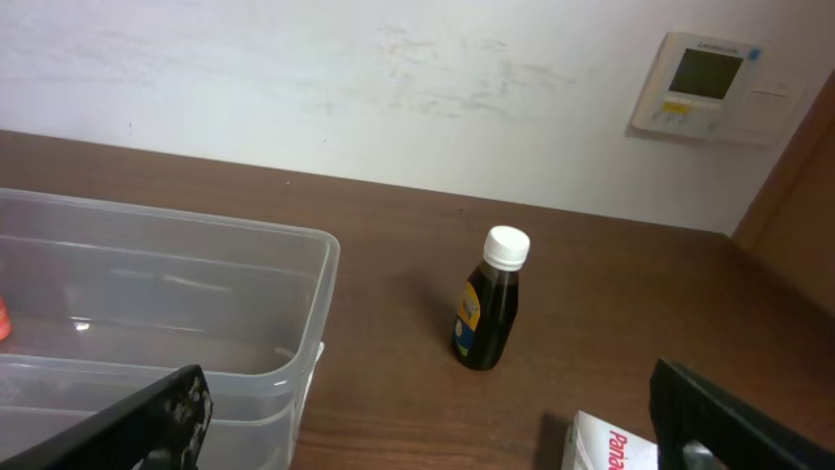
Turn the picture a full 360 degrees. Is the white cap at pixel (x=509, y=242) now to the right or left of the thermostat?
Options: left | right
left
Held up at the same distance, which would hide a larger area of the wall behind it, the white cap at pixel (x=509, y=242) or the thermostat?
Options: the thermostat | the white cap
the thermostat
Which half of the picture would contain the part of the container at pixel (x=146, y=291), right or left, after a flip that keeps the top and bottom edges where they are?
Options: right | left
right
Assuming the thermostat and the dark bottle at pixel (x=485, y=319) were identical in real size, which would cover fewer pixels, the dark bottle at pixel (x=485, y=319) or the thermostat?
Options: the thermostat | the dark bottle
the thermostat
If someone accidentally deleted half the image and the thermostat survived, which half went, left or right?
Options: left | right
left
If the white cap at pixel (x=509, y=242) and the thermostat were towed in a line straight toward the camera, would the white cap at pixel (x=509, y=242) be in front?
Options: yes | no
yes
